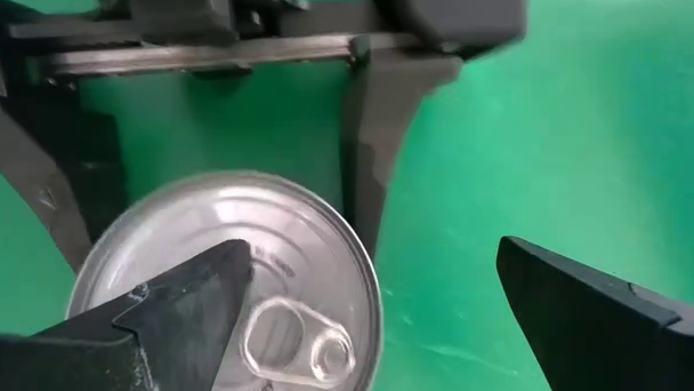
the point at (x=331, y=265) observed depth:
4.3 in
depth at the point at (x=438, y=132):
5.9 in
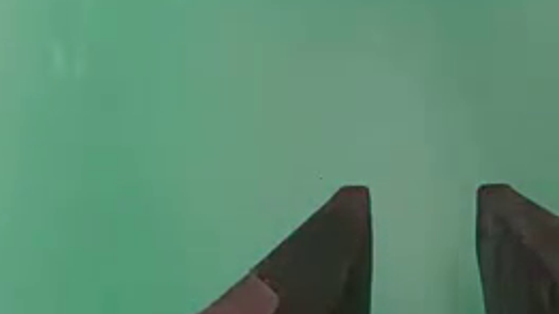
the point at (x=94, y=20) observed depth:
6.9 in
depth at the point at (x=24, y=176):
6.4 in
